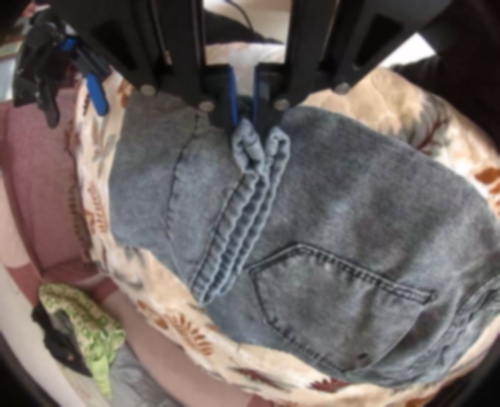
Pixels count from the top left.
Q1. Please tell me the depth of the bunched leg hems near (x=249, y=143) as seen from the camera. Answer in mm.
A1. 101

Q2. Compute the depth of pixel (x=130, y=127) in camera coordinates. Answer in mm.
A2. 164

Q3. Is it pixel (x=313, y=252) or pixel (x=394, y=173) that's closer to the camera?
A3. pixel (x=394, y=173)

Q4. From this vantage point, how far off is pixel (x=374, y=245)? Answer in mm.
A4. 82

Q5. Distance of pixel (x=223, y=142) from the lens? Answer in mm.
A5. 121

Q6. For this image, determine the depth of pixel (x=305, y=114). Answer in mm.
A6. 102

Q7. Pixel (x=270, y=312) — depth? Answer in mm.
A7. 141

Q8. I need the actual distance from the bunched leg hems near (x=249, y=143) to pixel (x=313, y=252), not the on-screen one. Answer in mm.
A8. 73

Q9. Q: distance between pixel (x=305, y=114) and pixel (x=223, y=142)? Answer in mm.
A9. 55

